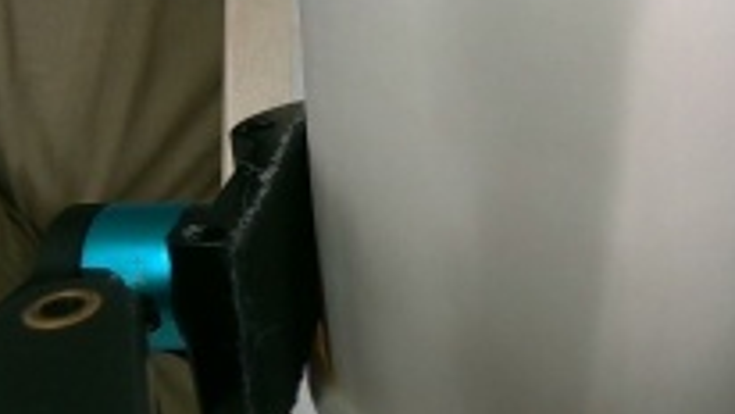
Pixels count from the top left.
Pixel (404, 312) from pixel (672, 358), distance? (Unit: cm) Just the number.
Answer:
2.8
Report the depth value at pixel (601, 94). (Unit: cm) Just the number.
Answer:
6.8
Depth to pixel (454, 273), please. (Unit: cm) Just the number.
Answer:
7.6
